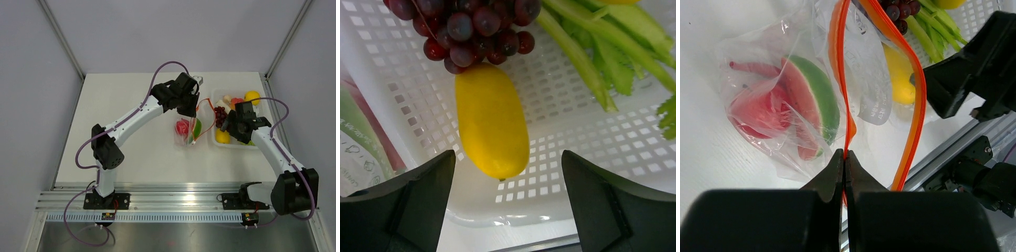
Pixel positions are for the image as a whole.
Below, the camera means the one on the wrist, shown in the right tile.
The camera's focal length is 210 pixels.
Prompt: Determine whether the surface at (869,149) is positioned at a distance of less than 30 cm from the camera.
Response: Nope.

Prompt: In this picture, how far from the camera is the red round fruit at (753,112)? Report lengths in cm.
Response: Roughly 24.8 cm.

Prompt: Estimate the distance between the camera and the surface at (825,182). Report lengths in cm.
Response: Roughly 8.7 cm.

